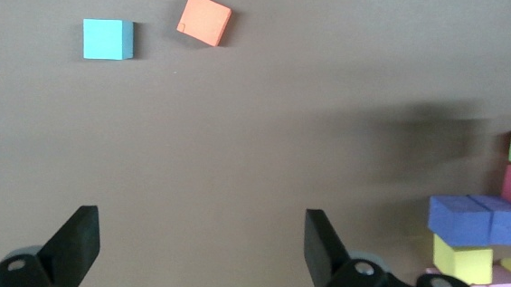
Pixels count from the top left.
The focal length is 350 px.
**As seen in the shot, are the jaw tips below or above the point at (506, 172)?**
Below

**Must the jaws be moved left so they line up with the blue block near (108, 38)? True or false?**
True

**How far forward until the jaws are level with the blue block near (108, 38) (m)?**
0.370

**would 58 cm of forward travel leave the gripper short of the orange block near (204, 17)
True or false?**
False

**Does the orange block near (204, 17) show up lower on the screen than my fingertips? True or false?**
False

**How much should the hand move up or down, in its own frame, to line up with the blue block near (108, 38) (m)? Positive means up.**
0.114

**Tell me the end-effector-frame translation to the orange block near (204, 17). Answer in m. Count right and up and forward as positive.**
[-0.019, 0.144, 0.367]

